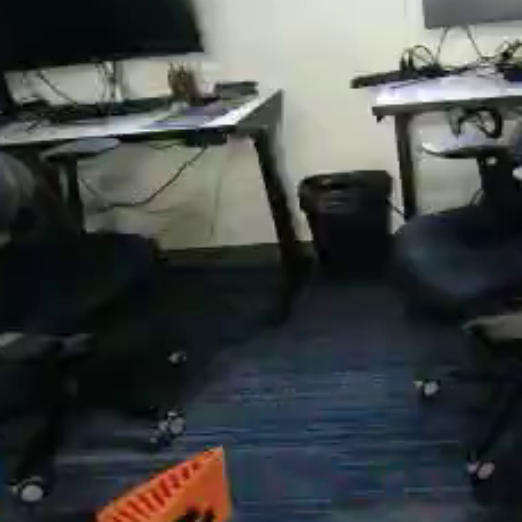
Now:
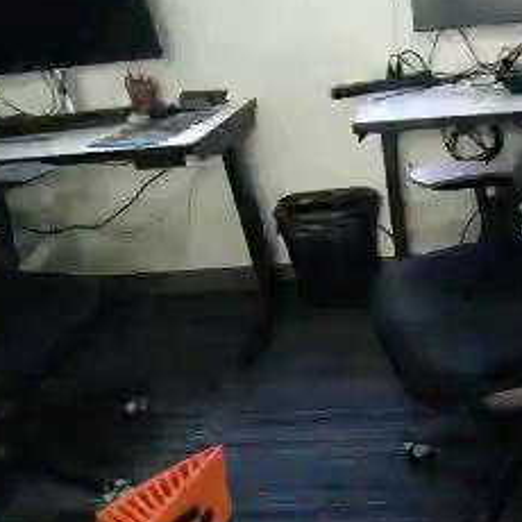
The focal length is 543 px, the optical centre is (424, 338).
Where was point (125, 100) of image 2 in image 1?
[168, 90]
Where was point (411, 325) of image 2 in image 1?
[425, 264]
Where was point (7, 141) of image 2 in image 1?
[67, 124]
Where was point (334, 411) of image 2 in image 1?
[354, 361]
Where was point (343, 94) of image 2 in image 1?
[362, 83]
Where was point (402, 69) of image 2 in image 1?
[414, 61]
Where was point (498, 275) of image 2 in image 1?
[494, 231]
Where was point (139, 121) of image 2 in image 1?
[180, 108]
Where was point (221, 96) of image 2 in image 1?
[251, 87]
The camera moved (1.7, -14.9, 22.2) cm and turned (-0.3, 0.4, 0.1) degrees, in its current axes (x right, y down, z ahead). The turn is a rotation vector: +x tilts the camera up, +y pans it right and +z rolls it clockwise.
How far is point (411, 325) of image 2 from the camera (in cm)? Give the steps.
In image 1: (425, 264)
Lens distortion: small
With the camera's turn undone = (425, 264) rotated by (0.3, -0.4, -0.1) degrees = (421, 261)
Disparity in y = 261 - 325 = -64 px
Pixels from centre = 261 - 338 = -77 px
Depth = (focal length * move down - pixels from centre * move ahead) / disparity = (543 * (-14.9) - (-77) * 22.2) / (-64) = (-8090.7 - (-1709.4)) / (-64) = -6381.3 / (-64) = 99.7 cm
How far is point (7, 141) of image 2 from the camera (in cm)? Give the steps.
In image 1: (67, 124)
Lens distortion: small
With the camera's turn undone = (67, 124) rotated by (0.3, -0.4, -0.1) degrees = (60, 120)
Disparity in x = 60 - 7 = 53 px
Pixels from centre = 60 - 424 = -364 px
Depth = (focal length * move right - pixels from centre * move ahead) / disparity = (543 * 1.7 - (-364) * 22.2) / 53 = (923.1 - (-8080.8)) / 53 = 9003.9 / 53 = 169.9 cm
